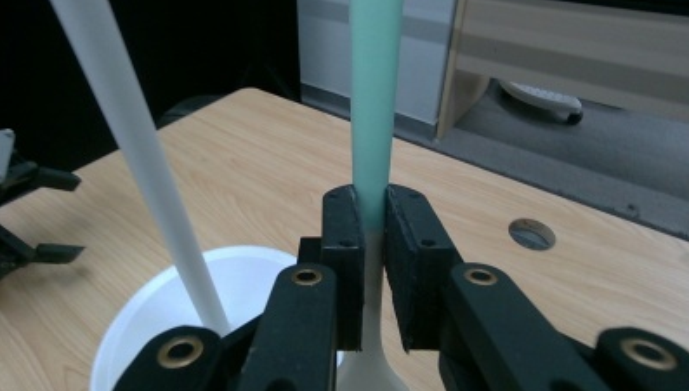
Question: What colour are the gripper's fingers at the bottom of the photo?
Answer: The gripper's fingers are black.

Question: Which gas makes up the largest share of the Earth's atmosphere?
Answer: Nitrogen makes up the largest share of the Earth's atmosphere.

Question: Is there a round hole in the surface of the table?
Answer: Yes, there is a round hole on the right side of the table.

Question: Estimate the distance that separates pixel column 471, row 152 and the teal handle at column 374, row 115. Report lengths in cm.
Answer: 149.7 cm

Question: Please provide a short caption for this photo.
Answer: Robotic gripper grasping an upright rod

